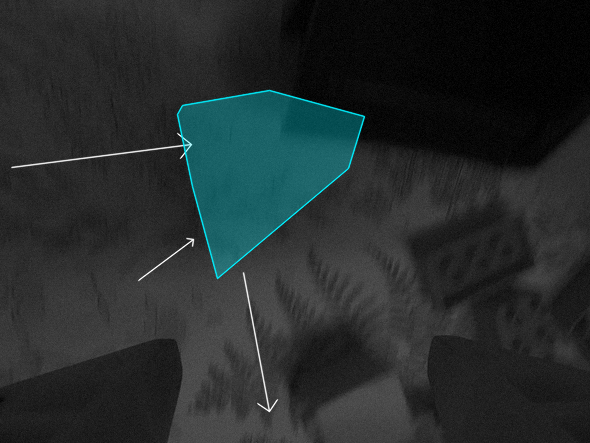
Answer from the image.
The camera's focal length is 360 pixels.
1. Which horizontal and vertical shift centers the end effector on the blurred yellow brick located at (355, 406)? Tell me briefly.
2.1 cm right and 5.9 cm down in the gripper frame.
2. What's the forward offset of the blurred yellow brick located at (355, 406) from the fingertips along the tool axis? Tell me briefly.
2.9 cm.
